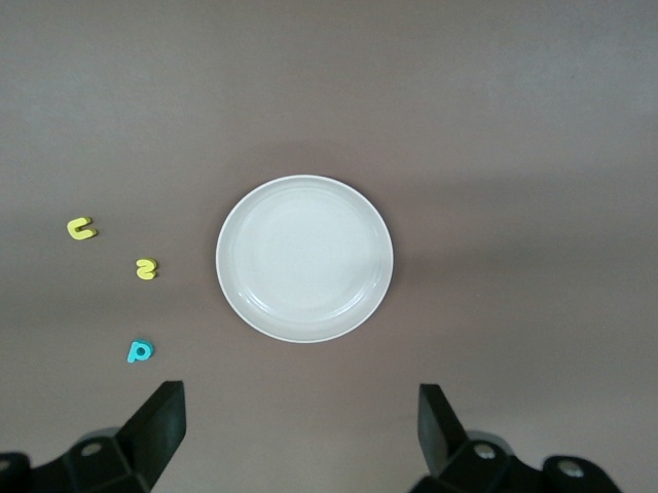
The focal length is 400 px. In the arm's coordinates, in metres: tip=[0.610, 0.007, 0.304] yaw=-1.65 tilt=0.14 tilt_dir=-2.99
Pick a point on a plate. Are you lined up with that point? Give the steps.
Plate: pixel (304, 249)
Spot straight below the gripper: (310, 233)
Gap right in the image ≈ -0.008 m
Gap up in the image ≈ -0.019 m
Image right, in the arm's axes = (cos(yaw), sin(yaw)) = (cos(-1.65), sin(-1.65)) = (-0.079, -0.997)
Image up, in the arm's axes = (-sin(yaw), cos(yaw)) = (0.997, -0.079)
Move = gap right × image right + gap up × image up = -0.008 × (-0.079, -0.997) + (-0.019) × (0.997, -0.079) = (-0.018, 0.009) m
Goal = tip + move = (0.610, 0.007) + (-0.018, 0.009) = (0.592, 0.016) m
Length of the move = √((-0.018)² + 0.009²) = 0.02012 m
Lined up (within 0.02 m)? 0.02012 ≥ 0.02, so no
